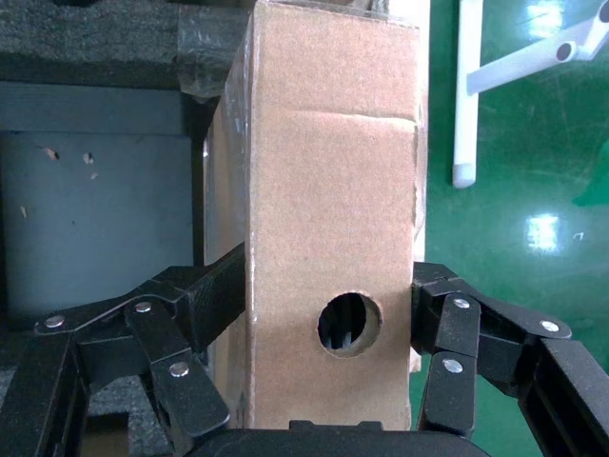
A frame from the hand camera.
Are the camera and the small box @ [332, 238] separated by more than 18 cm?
No.
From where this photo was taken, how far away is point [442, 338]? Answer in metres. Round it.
0.10
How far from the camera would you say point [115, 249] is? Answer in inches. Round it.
15
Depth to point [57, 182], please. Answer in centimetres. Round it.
36
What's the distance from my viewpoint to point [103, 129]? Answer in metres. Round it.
0.36
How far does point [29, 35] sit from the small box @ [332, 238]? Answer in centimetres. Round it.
29
